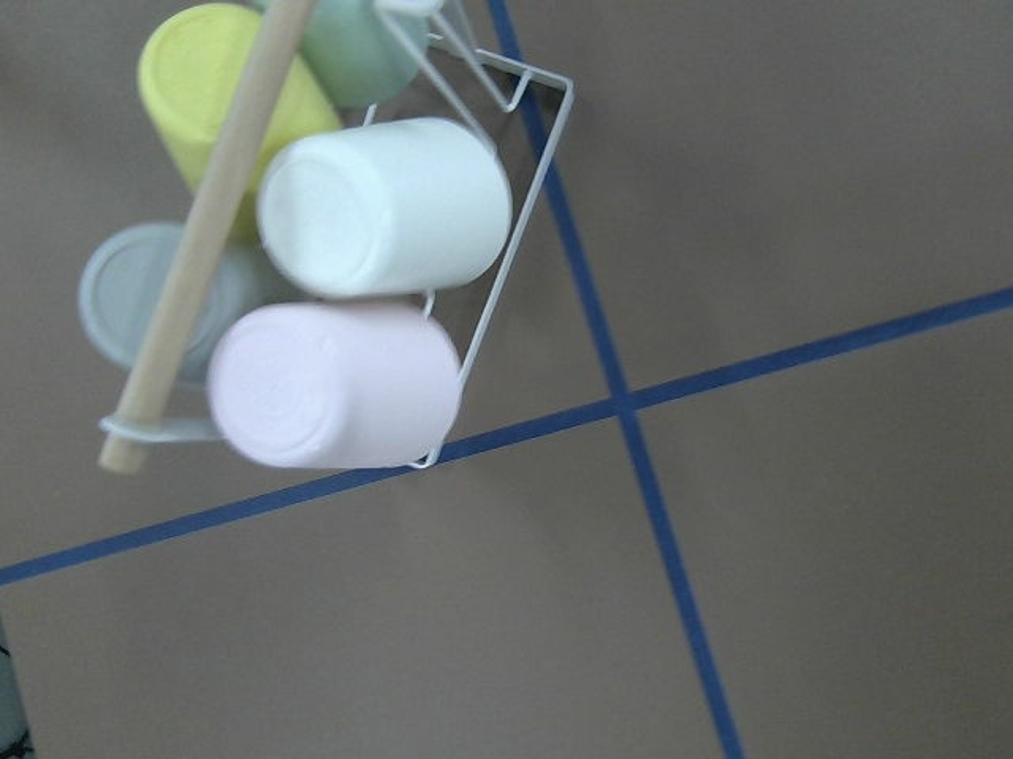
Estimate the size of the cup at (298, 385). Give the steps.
True size ≈ 8.2 cm
Edges: (208, 385), (459, 385)
Size in the image = 459 - 208 = 251 px
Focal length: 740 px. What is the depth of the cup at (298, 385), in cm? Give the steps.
Distance = focal length · true size / size in the image = 740 · 8.2 / 251 = 24.2 cm
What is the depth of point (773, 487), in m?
0.37
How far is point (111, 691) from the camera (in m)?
0.42
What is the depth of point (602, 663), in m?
0.38
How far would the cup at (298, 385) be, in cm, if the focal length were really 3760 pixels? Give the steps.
Distance = focal length · true size / size in the image = 3760 · 8.2 / 251 = 122.8 cm
